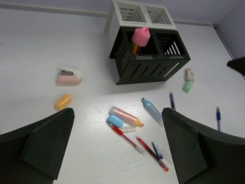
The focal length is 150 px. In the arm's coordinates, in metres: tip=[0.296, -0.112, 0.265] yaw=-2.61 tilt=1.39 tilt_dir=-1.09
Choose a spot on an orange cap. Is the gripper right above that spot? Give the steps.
Orange cap: at (63, 101)
Spot straight below the gripper: (90, 148)
Offset right in the picture ≈ -0.081 m
Offset up in the picture ≈ 0.105 m
Picture right, in the arm's axes = (cos(yaw), sin(yaw)) = (cos(-2.61), sin(-2.61)) = (-0.862, -0.507)
Picture up, in the arm's axes = (-sin(yaw), cos(yaw)) = (0.507, -0.862)
Move = offset right × picture right + offset up × picture up = -0.081 × (-0.862, -0.507) + 0.105 × (0.507, -0.862) = (0.123, -0.049) m
Target = tip + move = (0.296, -0.112) + (0.123, -0.049) = (0.419, -0.161) m
Length of the move = √(0.123² + (-0.049)²) = 0.132 m
Lined up (within 0.02 m)? 0.132 ≥ 0.02, so no
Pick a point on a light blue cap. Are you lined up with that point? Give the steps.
Light blue cap: at (115, 121)
Spot straight below the gripper: (90, 148)
Offset right in the picture ≈ 0.057 m
Offset up in the picture ≈ 0.069 m
Picture right, in the arm's axes = (cos(yaw), sin(yaw)) = (cos(-2.61), sin(-2.61)) = (-0.862, -0.507)
Picture up, in the arm's axes = (-sin(yaw), cos(yaw)) = (0.507, -0.862)
Move = offset right × picture right + offset up × picture up = 0.057 × (-0.862, -0.507) + 0.069 × (0.507, -0.862) = (-0.014, -0.088) m
Target = tip + move = (0.296, -0.112) + (-0.014, -0.088) = (0.282, -0.200) m
Length of the move = √((-0.014)² + (-0.088)²) = 0.089 m
Lined up (within 0.02 m)? 0.089 ≥ 0.02, so no
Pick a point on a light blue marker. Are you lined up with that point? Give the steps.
Light blue marker: at (152, 109)
Spot straight below the gripper: (90, 148)
Offset right in the picture ≈ 0.174 m
Offset up in the picture ≈ 0.118 m
Picture right, in the arm's axes = (cos(yaw), sin(yaw)) = (cos(-2.61), sin(-2.61)) = (-0.862, -0.507)
Picture up, in the arm's axes = (-sin(yaw), cos(yaw)) = (0.507, -0.862)
Move = offset right × picture right + offset up × picture up = 0.174 × (-0.862, -0.507) + 0.118 × (0.507, -0.862) = (-0.090, -0.190) m
Target = tip + move = (0.296, -0.112) + (-0.090, -0.190) = (0.206, -0.302) m
Length of the move = √((-0.090)² + (-0.190)²) = 0.210 m
Lined up (within 0.02 m)? 0.210 ≥ 0.02, so no
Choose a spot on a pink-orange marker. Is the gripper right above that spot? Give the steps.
Pink-orange marker: at (126, 116)
Spot straight below the gripper: (90, 148)
Offset right in the picture ≈ 0.087 m
Offset up in the picture ≈ 0.087 m
Picture right, in the arm's axes = (cos(yaw), sin(yaw)) = (cos(-2.61), sin(-2.61)) = (-0.862, -0.507)
Picture up, in the arm's axes = (-sin(yaw), cos(yaw)) = (0.507, -0.862)
Move = offset right × picture right + offset up × picture up = 0.087 × (-0.862, -0.507) + 0.087 × (0.507, -0.862) = (-0.031, -0.119) m
Target = tip + move = (0.296, -0.112) + (-0.031, -0.119) = (0.265, -0.231) m
Length of the move = √((-0.031)² + (-0.119)²) = 0.123 m
Lined up (within 0.02 m)? 0.123 ≥ 0.02, so no
